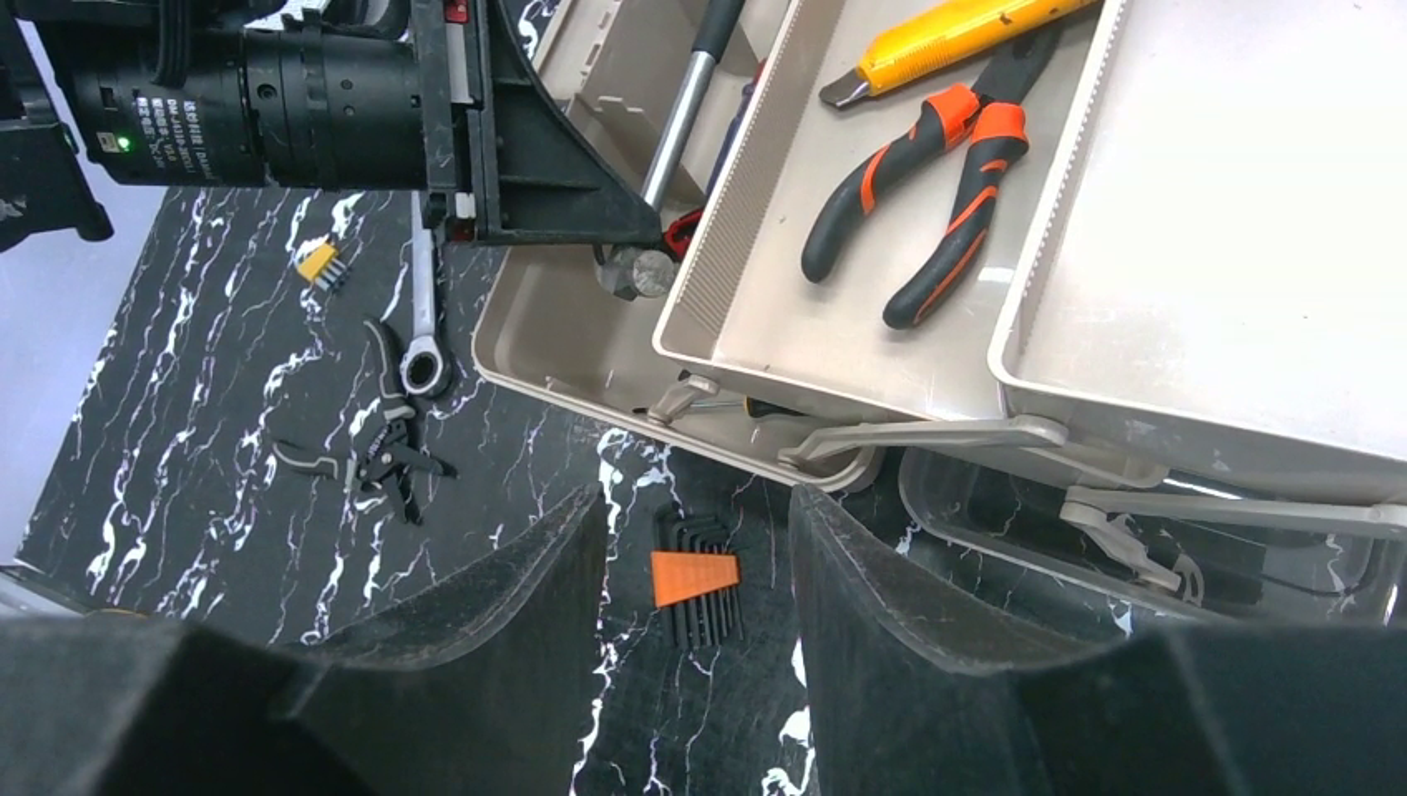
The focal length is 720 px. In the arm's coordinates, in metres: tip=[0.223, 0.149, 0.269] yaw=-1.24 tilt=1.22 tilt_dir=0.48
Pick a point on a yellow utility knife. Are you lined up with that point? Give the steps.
Yellow utility knife: pixel (921, 57)
Going straight down, the gripper lands at: (868, 581)
Error right in the picture ≈ 0.060 m
Error up in the picture ≈ 0.192 m
Picture right, in the arm's axes = (cos(yaw), sin(yaw)) = (cos(-1.24), sin(-1.24)) = (0.325, -0.946)
Picture up, in the arm's axes = (-sin(yaw), cos(yaw)) = (0.946, 0.325)
Move = error right · picture right + error up · picture up = 0.060 · (0.325, -0.946) + 0.192 · (0.946, 0.325) = (0.201, 0.006) m
New position = tip + move = (0.223, 0.149) + (0.201, 0.006) = (0.424, 0.155) m
Length of the move = √(0.201² + 0.006²) = 0.201 m
Lined up (within 0.02 m)? 0.201 ≥ 0.02, so no
